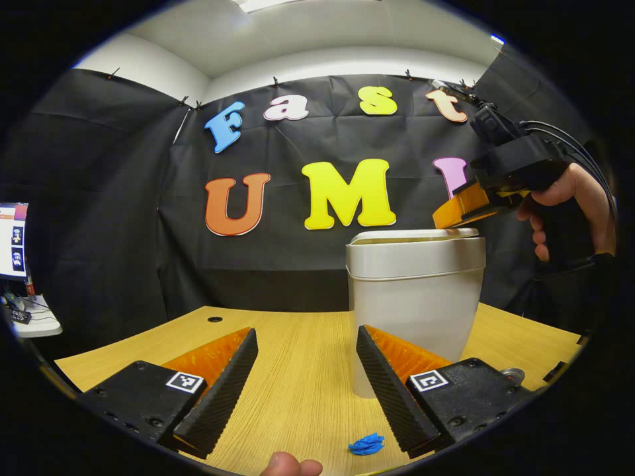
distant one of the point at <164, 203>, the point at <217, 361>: the point at <164, 203>
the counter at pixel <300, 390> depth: 27.5 centimetres
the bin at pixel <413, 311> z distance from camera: 22.4 centimetres
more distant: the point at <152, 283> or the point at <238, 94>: the point at <238, 94>
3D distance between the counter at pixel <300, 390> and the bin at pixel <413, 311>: 25.1 centimetres
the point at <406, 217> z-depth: 72.6 centimetres
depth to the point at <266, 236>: 75.0 centimetres
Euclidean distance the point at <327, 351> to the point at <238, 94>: 133.8 centimetres
